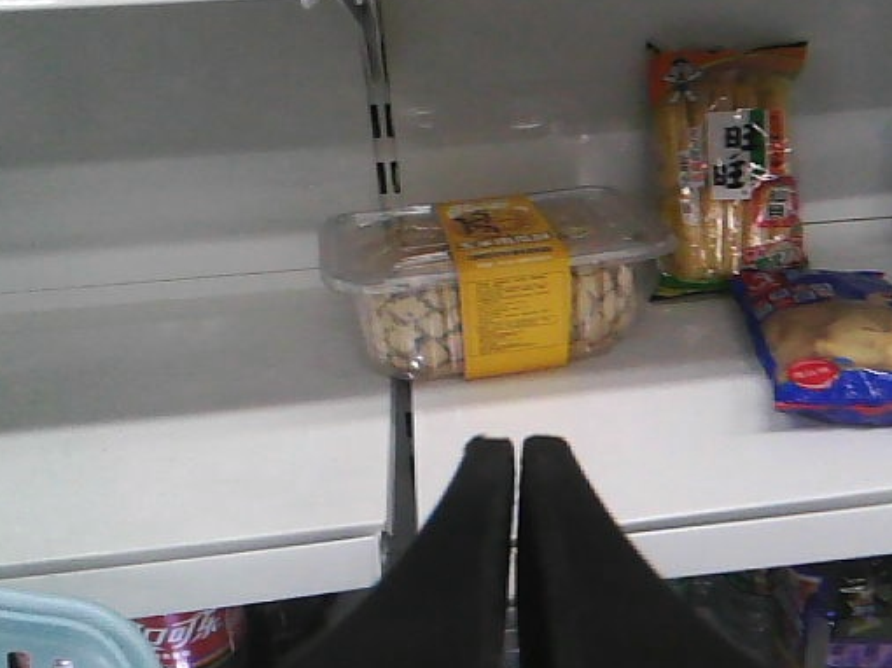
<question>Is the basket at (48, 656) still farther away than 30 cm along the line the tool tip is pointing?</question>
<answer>no</answer>
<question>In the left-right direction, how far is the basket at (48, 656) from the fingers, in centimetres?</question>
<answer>Roughly 17.4 cm left for the basket at (48, 656).</answer>
